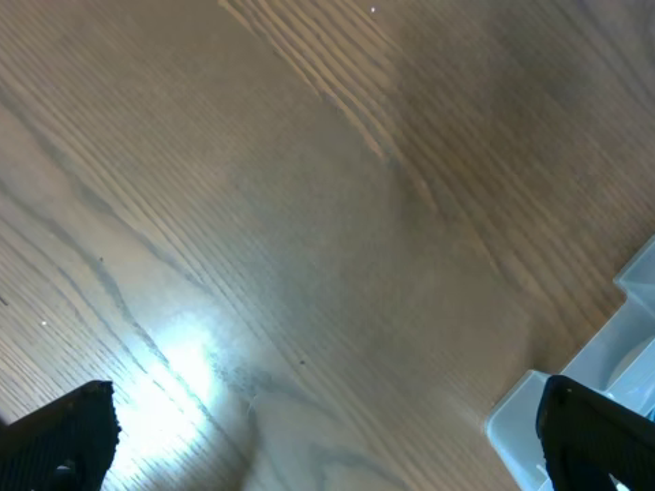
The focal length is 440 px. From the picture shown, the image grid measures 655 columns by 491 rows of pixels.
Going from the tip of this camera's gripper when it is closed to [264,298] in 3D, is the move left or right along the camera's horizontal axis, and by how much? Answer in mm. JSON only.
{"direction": "left", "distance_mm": 51}

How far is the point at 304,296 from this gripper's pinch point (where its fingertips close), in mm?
278

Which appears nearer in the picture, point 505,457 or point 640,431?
point 640,431

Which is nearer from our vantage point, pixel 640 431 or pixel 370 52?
pixel 640 431

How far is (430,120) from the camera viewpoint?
378 millimetres

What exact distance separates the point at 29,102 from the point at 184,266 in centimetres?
19.3

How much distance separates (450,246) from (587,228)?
0.390ft

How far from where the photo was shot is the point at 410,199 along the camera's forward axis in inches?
14.82

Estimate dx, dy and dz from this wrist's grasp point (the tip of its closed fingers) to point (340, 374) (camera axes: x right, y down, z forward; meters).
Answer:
(0.013, 0.074, 0.276)

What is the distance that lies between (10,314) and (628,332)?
1.708 ft

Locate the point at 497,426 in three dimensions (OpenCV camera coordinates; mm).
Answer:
(141, 151, 370)

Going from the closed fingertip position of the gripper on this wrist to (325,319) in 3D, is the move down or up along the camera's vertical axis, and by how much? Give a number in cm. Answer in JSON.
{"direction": "down", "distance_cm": 2.8}

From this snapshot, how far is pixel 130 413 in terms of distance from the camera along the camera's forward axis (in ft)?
1.201

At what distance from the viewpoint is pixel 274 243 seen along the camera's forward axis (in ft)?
1.222

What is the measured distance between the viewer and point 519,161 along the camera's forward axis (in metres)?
0.380

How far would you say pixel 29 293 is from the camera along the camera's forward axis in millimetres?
366

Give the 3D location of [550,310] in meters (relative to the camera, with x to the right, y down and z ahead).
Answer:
(0.189, 0.055, 0.378)

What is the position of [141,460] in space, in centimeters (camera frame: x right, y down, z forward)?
(-15.6, 18.0, 36.5)

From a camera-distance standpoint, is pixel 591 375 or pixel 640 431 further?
pixel 591 375

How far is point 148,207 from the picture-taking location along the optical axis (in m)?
0.370

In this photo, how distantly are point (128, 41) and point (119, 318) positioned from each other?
23.5 cm

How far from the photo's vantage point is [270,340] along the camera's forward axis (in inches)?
14.59

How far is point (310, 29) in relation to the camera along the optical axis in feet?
1.237

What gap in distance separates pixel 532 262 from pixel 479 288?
5.1 cm

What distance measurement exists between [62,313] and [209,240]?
139 millimetres
